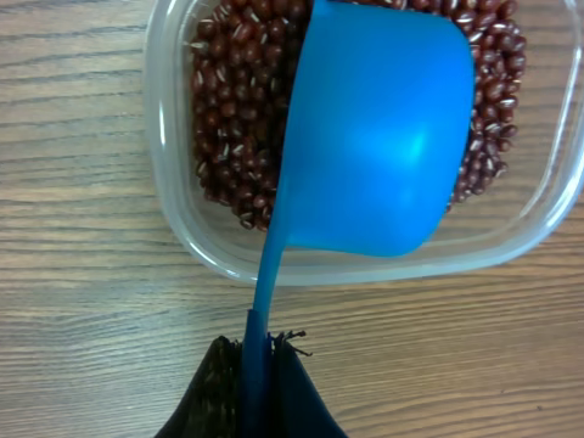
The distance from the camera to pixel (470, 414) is 30.9 cm.
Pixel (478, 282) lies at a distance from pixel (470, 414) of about 11.7 cm.
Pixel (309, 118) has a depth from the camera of 11.3 cm.
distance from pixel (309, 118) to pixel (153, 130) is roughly 10.0 cm
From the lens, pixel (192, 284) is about 21.6 cm away.
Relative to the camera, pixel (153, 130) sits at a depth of 18.2 cm.
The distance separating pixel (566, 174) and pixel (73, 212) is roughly 28.1 cm.
